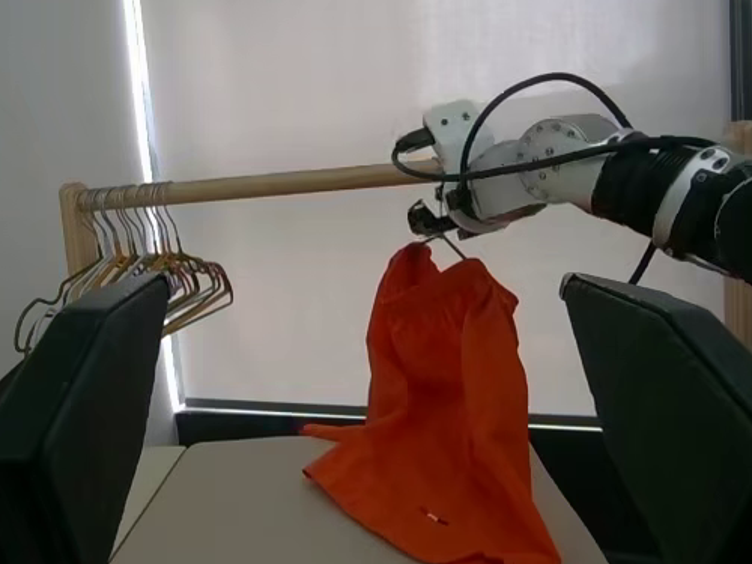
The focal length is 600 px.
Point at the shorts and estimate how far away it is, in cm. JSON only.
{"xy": [438, 421], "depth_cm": 59.5}
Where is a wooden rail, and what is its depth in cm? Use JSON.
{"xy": [282, 184], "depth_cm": 76.2}
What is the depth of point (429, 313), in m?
0.59
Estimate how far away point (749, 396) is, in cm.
6.5
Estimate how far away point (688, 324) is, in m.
0.08
